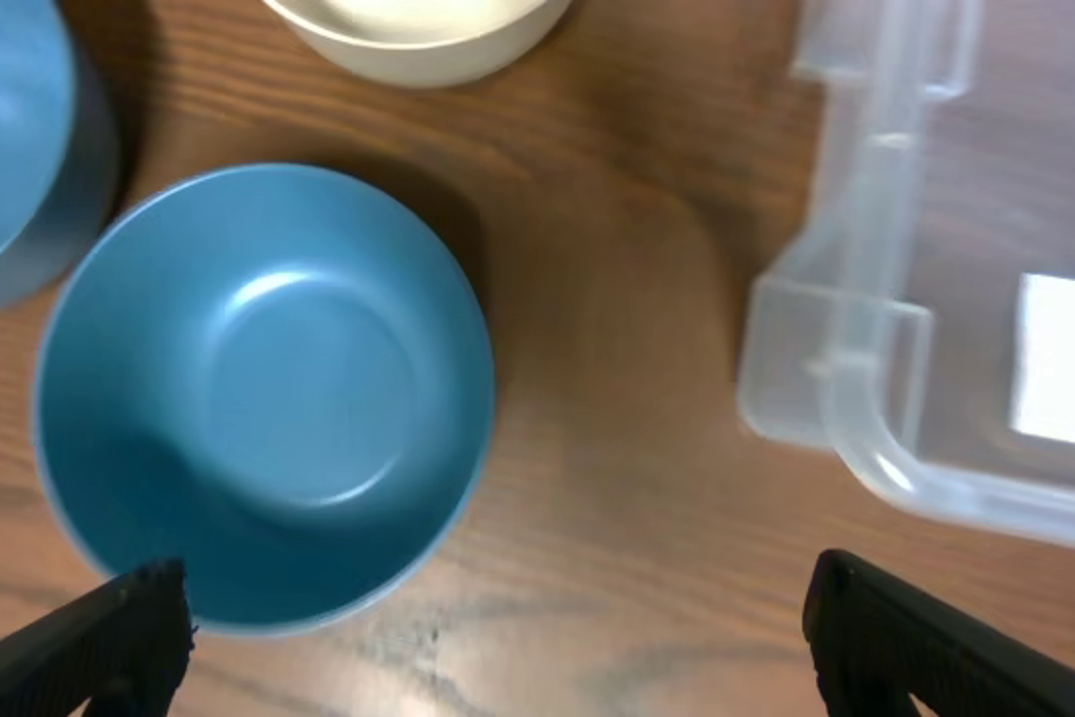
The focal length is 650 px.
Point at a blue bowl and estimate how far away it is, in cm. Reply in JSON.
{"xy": [265, 387], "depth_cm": 29.2}
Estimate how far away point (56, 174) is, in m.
0.24
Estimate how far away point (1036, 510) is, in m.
0.14
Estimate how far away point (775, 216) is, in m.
0.29
